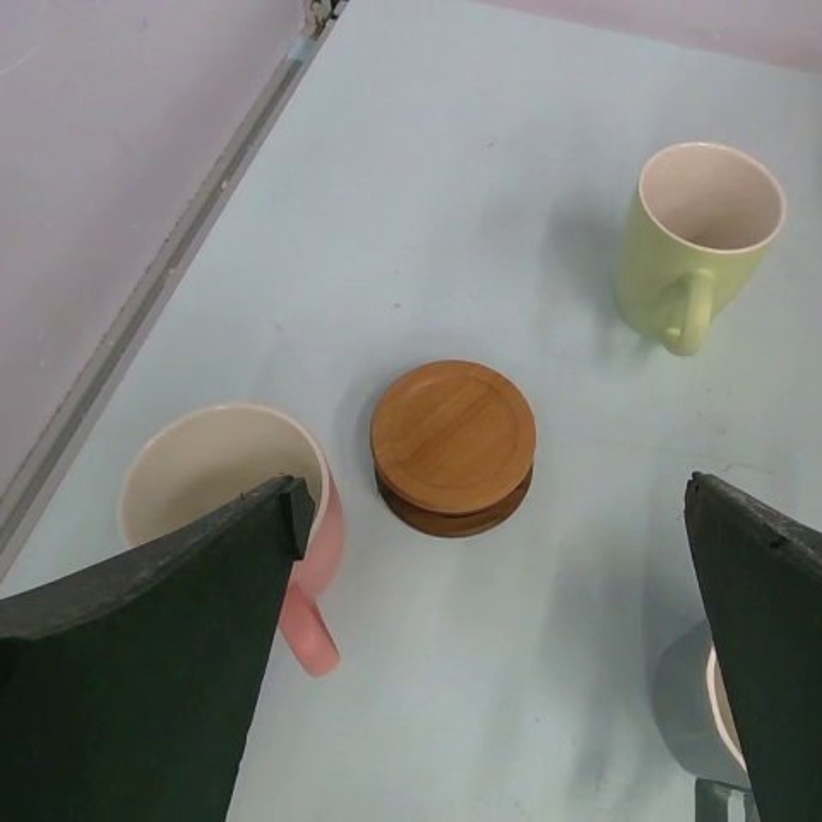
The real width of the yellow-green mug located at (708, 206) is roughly 7.5 cm.
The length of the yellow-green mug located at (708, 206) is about 11.6 cm.
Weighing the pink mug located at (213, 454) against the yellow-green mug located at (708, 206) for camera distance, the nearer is the pink mug.
